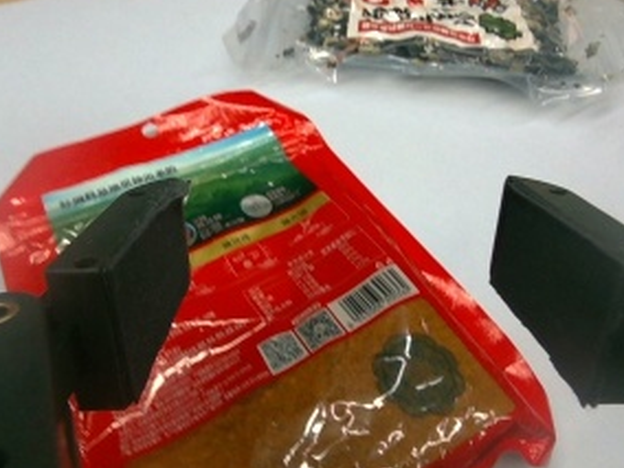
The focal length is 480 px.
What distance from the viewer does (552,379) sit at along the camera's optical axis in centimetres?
17.8

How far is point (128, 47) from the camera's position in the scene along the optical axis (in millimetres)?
305

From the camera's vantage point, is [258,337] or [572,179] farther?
[572,179]

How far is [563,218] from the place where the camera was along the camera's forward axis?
0.277ft

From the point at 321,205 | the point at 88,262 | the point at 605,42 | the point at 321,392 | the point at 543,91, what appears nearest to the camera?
the point at 88,262

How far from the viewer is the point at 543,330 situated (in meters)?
0.090

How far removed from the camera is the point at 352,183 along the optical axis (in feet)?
0.737

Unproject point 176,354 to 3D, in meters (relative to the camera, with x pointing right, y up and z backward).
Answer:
(-0.047, -0.042, -0.165)

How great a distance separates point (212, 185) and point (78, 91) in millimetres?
119

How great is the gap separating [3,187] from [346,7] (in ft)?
0.770

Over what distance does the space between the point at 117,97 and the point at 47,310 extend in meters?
0.229

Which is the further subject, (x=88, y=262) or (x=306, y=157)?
(x=306, y=157)

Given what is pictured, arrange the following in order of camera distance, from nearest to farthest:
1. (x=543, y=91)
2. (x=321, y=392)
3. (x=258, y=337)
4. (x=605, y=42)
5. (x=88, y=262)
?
(x=88, y=262)
(x=321, y=392)
(x=258, y=337)
(x=543, y=91)
(x=605, y=42)

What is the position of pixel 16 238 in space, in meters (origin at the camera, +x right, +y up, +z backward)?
(-0.123, -0.002, -0.196)

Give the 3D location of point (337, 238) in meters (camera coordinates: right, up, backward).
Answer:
(0.010, -0.002, -0.196)

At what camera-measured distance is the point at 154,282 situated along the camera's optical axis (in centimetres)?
8.7

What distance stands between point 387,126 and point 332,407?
171 millimetres

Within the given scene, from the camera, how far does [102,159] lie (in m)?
0.227

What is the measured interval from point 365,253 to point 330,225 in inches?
0.91

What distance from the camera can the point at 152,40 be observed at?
311 mm

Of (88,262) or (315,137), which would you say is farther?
(315,137)

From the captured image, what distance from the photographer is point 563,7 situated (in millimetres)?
344

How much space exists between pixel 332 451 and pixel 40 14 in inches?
13.68
